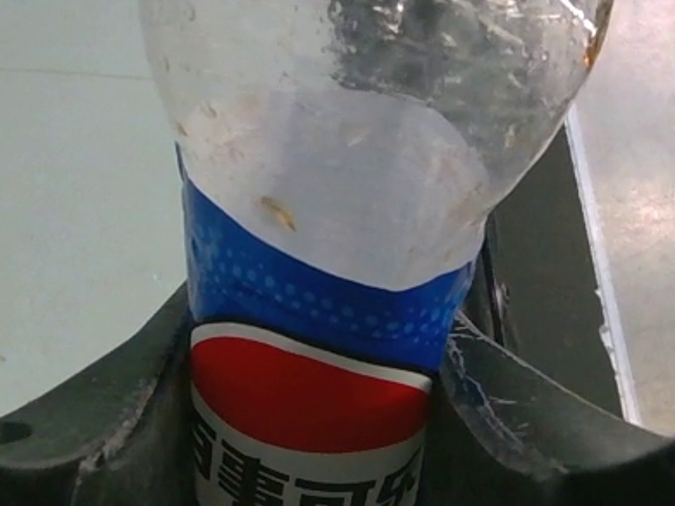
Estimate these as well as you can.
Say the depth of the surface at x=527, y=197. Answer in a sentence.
The distance from the camera to the surface at x=527, y=197 is 38.7 cm.

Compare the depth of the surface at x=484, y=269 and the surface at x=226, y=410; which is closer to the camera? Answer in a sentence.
Between the surface at x=484, y=269 and the surface at x=226, y=410, the one closer to the camera is the surface at x=226, y=410.

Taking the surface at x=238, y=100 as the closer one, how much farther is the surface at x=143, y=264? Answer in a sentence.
The surface at x=143, y=264 sits deeper in the scene than the surface at x=238, y=100, by 25.3 cm.

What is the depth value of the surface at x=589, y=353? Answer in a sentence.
Judging by eye, the surface at x=589, y=353 is 37.1 cm from the camera.

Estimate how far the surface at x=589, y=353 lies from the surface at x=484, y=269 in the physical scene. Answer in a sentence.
The segment joining the surface at x=484, y=269 and the surface at x=589, y=353 has a length of 6.6 cm.

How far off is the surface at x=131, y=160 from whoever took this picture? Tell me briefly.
The surface at x=131, y=160 is at a depth of 34.3 cm.

